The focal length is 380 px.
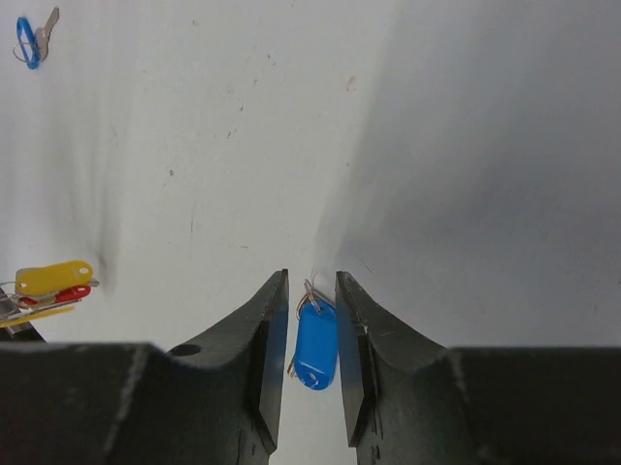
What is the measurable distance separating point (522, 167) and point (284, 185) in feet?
0.35

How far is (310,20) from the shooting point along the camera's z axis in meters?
0.17

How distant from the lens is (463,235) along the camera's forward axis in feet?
0.48

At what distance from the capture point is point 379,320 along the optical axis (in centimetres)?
9.3

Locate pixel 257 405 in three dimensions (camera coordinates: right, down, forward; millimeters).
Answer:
(-10, 31, 69)

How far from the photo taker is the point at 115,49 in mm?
258

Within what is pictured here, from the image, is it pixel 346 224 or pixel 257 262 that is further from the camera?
pixel 257 262

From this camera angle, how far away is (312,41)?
0.17 metres

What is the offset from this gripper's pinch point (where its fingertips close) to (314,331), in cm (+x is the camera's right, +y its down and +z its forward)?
(0.1, 3.1, 3.7)

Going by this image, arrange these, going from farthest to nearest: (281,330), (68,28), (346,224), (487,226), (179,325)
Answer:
1. (68,28)
2. (179,325)
3. (346,224)
4. (487,226)
5. (281,330)

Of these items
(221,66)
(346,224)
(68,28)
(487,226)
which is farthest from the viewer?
(68,28)

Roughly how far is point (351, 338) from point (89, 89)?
298 mm

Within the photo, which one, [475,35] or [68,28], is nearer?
[475,35]

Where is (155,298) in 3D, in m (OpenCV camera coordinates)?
(-0.114, 0.046, 0.271)

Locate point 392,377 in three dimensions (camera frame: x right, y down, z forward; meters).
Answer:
(0.009, 0.016, 0.043)

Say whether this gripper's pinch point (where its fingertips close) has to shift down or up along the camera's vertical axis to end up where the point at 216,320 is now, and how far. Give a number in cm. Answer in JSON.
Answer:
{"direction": "down", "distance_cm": 3.7}

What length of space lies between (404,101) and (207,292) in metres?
0.16

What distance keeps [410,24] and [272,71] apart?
7.1 cm

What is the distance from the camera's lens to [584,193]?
12.2 cm

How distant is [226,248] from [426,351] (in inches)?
6.62

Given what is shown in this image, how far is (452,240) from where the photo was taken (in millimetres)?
149

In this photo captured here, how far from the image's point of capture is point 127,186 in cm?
27.2

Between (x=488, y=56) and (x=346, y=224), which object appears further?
(x=346, y=224)

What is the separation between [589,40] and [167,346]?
0.932ft

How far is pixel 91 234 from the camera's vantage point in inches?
12.32

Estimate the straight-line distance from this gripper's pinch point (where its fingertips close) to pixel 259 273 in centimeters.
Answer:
6.8

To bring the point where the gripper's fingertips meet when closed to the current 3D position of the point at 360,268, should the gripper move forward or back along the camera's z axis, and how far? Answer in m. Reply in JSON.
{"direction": "forward", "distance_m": 0.025}
